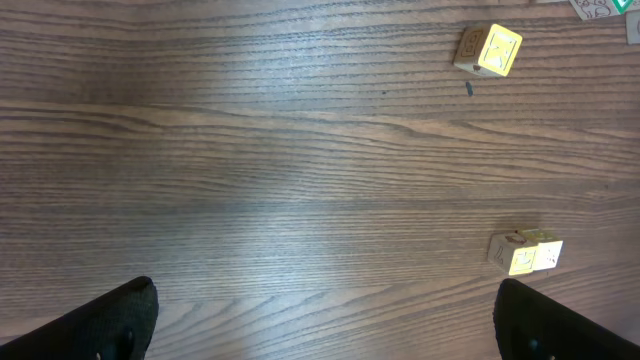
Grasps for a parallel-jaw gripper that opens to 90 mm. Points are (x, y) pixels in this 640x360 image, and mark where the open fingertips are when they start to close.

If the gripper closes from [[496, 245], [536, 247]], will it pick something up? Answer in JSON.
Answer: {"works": false, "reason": "too_narrow"}

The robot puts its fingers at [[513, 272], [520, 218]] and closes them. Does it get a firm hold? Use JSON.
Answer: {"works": true}

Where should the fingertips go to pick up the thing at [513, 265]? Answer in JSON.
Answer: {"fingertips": [[501, 279], [519, 213]]}

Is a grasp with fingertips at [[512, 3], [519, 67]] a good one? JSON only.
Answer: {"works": false, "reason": "misses"}

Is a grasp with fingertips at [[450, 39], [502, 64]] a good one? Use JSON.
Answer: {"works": true}

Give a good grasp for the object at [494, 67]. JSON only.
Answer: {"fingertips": [[470, 19], [479, 83]]}

